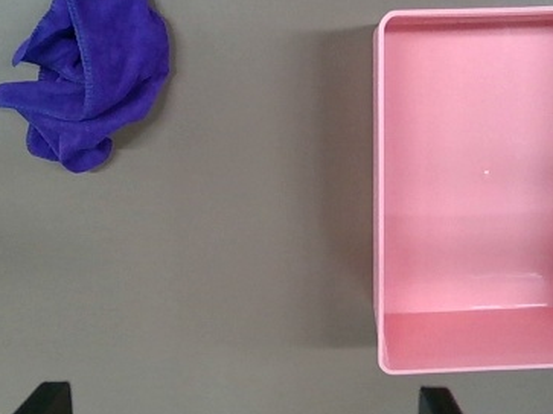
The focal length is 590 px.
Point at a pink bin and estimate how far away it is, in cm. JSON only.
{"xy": [524, 191], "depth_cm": 59.8}
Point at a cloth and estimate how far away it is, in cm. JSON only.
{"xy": [89, 69], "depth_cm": 51.0}
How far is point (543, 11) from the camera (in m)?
0.483
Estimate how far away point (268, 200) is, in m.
0.602
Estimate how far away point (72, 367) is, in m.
0.651
